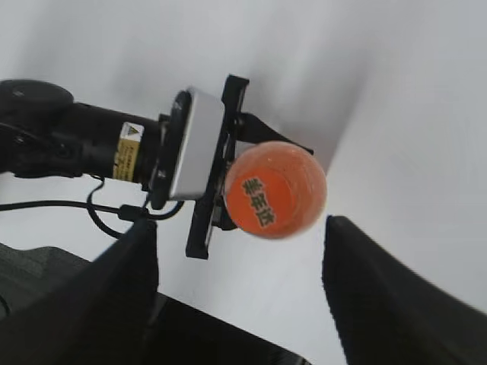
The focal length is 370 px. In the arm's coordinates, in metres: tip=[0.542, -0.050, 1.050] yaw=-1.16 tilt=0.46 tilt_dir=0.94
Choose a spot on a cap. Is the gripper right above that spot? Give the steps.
Cap: pixel (267, 195)
Where the gripper would land: (262, 224)
Offset right in the image ≈ 0.002 m
Offset up in the image ≈ 0.012 m
Image right, in the arm's axes = (cos(yaw), sin(yaw)) = (cos(-1.16), sin(-1.16)) = (0.399, -0.917)
Image up, in the arm's axes = (-sin(yaw), cos(yaw)) = (0.917, 0.399)
Move = offset right × image right + offset up × image up = 0.002 × (0.399, -0.917) + 0.012 × (0.917, 0.399) = (0.012, 0.003) m
Target = tip + move = (0.542, -0.050) + (0.012, 0.003) = (0.554, -0.047) m
Length of the move = √(0.012² + 0.003²) = 0.012 m
Lined up (within 0.02 m)? 0.012 < 0.02, so yes
